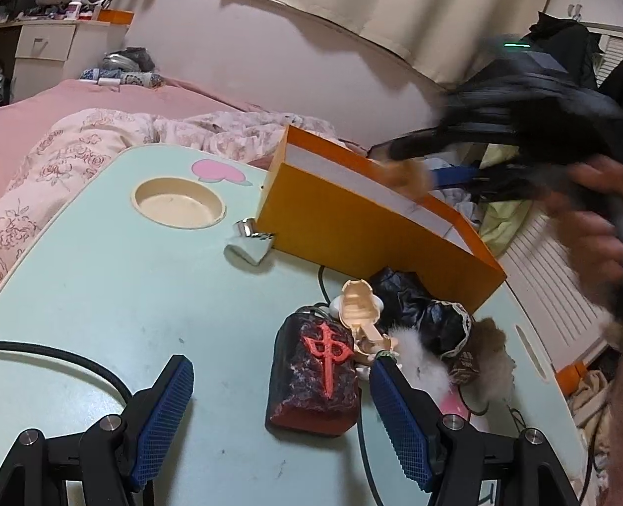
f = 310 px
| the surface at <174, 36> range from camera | 1.065 meters |
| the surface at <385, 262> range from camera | 0.239 meters |
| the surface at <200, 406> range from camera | 0.116 meters |
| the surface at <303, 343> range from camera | 0.141 meters |
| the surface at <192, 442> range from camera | 0.101 meters |
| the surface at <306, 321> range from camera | 0.152 meters |
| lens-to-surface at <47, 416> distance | 0.074 meters |
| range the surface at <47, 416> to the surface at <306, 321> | 0.132 meters |
